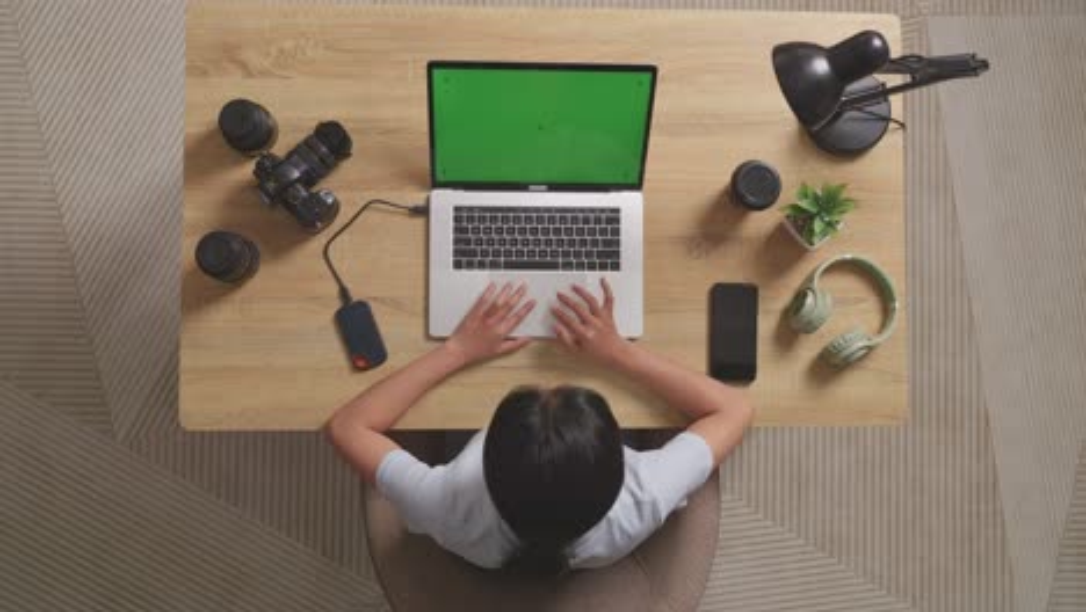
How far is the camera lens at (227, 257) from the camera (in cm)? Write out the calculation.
Opposite edges: (193, 257), (260, 257)
Physical span ~ 9.4 cm
Apparent span = 260 - 193 = 67 px
Focal length ~ 850 px
Distance from the camera = focal length * physical span / apparent span = 850 * 9.4 / 67 = 119.3 cm
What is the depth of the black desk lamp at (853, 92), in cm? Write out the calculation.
Opposite edges: (782, 93), (989, 62)
Physical span ~ 27.8 cm
Apparent span = sqrt((989 - 782)**2 + (93 - 62)**2) = 209 px
Distance from the camera = focal length * physical span / apparent span = 850 * 27.8 / 209 = 113.1 cm
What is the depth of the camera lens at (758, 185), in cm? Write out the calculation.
Opposite edges: (729, 185), (782, 185)
Physical span ~ 8.0 cm
Apparent span = 782 - 729 = 53 px
Distance from the camera = focal length * physical span / apparent span = 850 * 8.0 / 53 = 128.3 cm
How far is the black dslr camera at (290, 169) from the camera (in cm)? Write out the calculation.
Opposite edges: (217, 122), (351, 154)
Physical span ~ 20.1 cm
Apparent span = sqrt((351 - 217)**2 + (154 - 122)**2) = 138 px
Distance from the camera = focal length * physical span / apparent span = 850 * 20.1 / 138 = 123.8 cm
